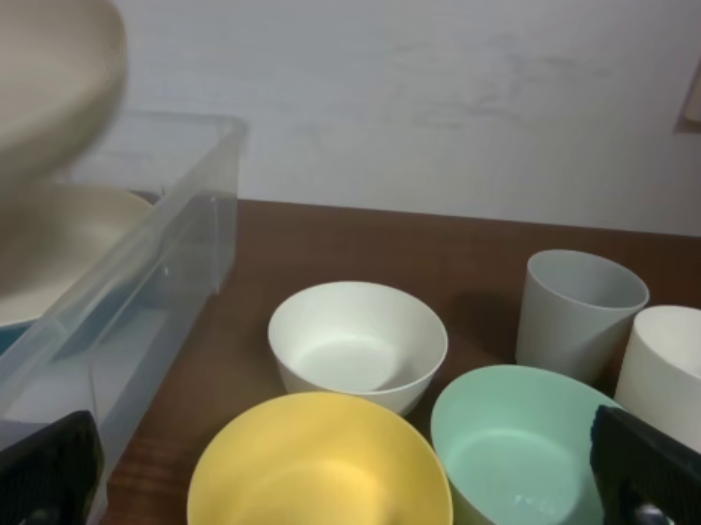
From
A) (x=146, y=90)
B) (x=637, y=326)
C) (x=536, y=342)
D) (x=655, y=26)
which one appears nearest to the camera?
(x=637, y=326)

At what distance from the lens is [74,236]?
1.431 ft

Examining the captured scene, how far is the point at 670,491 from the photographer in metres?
0.074

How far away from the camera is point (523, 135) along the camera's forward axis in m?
0.565

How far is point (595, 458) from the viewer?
9.6 centimetres

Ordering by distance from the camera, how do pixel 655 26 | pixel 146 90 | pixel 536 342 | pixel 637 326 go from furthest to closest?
pixel 146 90
pixel 655 26
pixel 536 342
pixel 637 326

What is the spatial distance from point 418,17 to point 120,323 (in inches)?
17.37

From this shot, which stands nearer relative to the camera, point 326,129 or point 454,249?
point 454,249

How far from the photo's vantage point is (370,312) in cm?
37.8

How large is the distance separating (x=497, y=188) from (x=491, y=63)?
0.476 feet

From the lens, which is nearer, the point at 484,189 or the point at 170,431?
the point at 170,431

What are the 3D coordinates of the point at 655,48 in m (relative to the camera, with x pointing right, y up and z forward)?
(0.318, 0.223, 0.512)

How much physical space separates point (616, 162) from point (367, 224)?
11.75 inches

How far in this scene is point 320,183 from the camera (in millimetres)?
611

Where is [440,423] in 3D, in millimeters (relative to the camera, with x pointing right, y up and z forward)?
(52, -93, 284)

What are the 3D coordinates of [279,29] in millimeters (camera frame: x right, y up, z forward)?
(-77, 256, 527)

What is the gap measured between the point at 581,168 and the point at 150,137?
1.563ft

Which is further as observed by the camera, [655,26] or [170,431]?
[655,26]

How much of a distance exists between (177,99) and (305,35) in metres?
0.172

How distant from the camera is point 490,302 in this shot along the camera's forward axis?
0.456 m

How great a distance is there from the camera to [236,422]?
0.249 meters

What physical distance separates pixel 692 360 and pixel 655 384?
6.5 cm

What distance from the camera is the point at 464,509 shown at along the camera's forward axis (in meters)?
0.230
